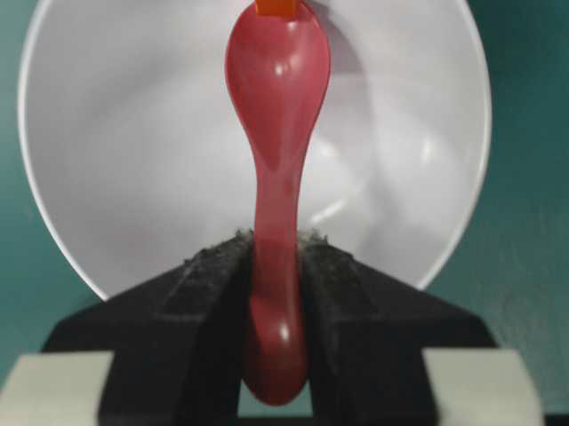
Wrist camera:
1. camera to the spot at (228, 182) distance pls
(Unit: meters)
0.246 meters.
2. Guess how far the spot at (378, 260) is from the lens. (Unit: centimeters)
20.7 centimeters.
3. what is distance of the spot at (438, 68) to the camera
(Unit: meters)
0.192 meters.
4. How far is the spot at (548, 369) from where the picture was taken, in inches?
9.9 inches.
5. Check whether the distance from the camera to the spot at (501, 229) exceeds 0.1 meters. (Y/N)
Y.
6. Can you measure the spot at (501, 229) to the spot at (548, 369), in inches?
2.6 inches.
